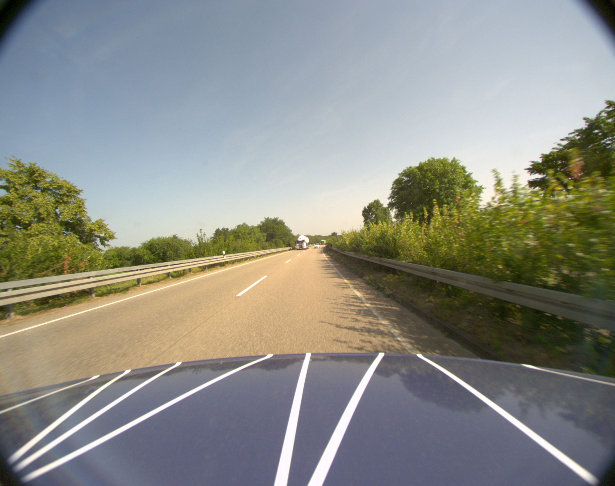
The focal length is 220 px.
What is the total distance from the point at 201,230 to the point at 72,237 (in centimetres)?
876

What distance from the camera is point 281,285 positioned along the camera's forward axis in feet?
28.9

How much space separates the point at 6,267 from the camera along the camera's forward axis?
734 cm

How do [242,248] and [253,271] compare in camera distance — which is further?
[242,248]

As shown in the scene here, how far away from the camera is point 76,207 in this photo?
1404 centimetres

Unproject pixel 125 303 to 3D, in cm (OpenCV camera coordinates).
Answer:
(-583, 186, 686)

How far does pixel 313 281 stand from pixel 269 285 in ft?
6.24

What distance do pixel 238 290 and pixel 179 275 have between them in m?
7.12

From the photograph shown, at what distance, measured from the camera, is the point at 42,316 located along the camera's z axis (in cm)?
614

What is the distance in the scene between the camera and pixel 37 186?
44.2ft

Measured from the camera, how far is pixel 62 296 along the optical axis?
6.24 m

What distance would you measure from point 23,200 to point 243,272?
13368 millimetres

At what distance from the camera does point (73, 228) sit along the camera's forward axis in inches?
605

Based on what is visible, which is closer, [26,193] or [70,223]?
[26,193]

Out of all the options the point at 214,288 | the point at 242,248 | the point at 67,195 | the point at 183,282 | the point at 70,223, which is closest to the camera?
the point at 214,288

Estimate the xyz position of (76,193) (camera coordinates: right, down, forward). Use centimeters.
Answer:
(-1556, -346, 1450)

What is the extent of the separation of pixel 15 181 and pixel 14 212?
2.37 meters

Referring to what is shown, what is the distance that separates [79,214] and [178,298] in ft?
42.7

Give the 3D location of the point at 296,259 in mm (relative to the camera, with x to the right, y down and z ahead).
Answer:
(-1264, 1505, 22245)

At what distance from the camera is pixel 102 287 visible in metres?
7.44

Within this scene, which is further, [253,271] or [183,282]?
[253,271]

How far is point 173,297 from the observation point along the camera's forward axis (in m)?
7.49

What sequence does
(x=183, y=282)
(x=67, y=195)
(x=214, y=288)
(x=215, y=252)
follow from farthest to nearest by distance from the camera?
(x=215, y=252), (x=67, y=195), (x=183, y=282), (x=214, y=288)
